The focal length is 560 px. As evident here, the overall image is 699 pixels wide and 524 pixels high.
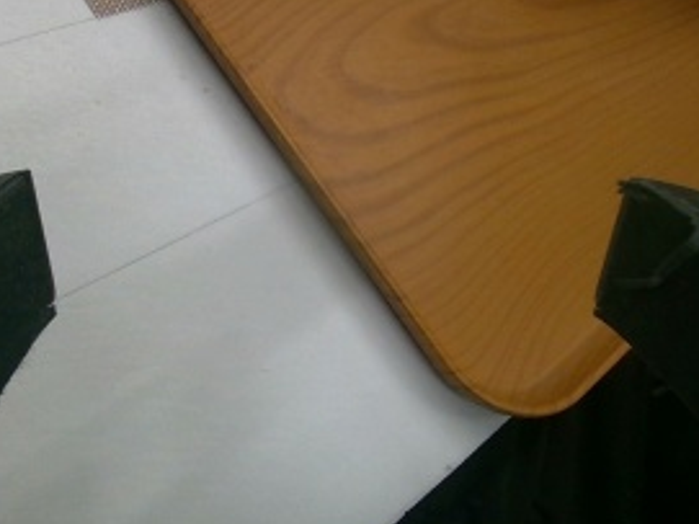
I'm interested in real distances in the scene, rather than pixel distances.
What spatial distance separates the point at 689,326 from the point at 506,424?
4.80 inches

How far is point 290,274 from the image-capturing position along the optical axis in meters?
0.184

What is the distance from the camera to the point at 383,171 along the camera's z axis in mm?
210

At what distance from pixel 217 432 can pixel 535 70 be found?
0.210 metres

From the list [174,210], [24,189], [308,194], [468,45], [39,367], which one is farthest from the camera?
[468,45]

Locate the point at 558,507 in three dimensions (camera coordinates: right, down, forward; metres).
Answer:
(0.065, 0.077, 0.187)

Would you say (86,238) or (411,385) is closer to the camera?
(86,238)

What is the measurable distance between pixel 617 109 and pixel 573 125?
0.031m

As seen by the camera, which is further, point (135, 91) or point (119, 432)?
point (135, 91)

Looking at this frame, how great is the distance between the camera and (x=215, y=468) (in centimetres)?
15.2

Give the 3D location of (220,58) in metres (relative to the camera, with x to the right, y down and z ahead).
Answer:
(-0.048, -0.075, 0.200)

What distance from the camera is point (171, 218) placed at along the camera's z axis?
0.575 feet

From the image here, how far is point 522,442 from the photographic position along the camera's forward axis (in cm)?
19.0

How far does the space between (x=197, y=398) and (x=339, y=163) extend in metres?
0.097

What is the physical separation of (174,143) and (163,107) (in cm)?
1.5

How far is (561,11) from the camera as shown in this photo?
287 millimetres

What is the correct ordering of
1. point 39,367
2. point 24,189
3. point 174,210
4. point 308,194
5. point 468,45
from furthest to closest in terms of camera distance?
point 468,45, point 308,194, point 174,210, point 39,367, point 24,189

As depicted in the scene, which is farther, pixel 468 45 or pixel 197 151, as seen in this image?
pixel 468 45

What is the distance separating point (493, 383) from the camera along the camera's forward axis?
0.192 metres

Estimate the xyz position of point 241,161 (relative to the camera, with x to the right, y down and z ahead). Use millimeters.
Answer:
(-38, -35, 193)

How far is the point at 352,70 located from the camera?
224mm

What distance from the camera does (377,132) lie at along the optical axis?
0.710 feet

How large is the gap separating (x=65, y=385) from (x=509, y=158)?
7.25 inches
